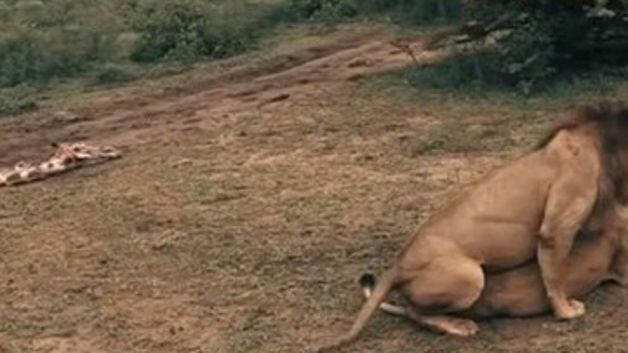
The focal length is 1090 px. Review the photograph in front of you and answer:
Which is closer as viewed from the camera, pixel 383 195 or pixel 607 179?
pixel 607 179

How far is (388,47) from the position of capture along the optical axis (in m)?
13.6

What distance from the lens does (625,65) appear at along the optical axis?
1046 centimetres

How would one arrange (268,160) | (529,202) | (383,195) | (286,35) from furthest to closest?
1. (286,35)
2. (268,160)
3. (383,195)
4. (529,202)

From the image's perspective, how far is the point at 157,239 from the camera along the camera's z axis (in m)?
6.71

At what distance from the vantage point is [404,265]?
16.2 feet

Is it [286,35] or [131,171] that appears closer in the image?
[131,171]

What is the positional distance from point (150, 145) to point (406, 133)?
2.28 m

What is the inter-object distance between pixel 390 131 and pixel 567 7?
2.73 m

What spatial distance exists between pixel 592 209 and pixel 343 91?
20.1 ft

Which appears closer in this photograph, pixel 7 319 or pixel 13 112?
pixel 7 319

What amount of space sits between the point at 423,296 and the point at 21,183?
4748 millimetres

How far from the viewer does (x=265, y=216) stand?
690 cm

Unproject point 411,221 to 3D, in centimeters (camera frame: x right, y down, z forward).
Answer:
(58, 27, 652)

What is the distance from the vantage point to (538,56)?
1024 centimetres

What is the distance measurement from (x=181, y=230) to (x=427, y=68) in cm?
513

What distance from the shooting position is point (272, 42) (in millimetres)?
15332

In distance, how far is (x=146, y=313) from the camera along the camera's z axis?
5.54m

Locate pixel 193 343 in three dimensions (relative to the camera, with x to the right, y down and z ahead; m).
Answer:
(-0.57, 0.79, 5.15)

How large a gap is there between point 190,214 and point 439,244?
2.63 m

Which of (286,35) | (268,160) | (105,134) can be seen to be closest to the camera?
(268,160)

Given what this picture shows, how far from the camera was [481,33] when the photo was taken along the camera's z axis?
10.9 meters

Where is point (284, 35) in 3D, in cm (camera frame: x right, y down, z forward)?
(-43, -205, 1583)
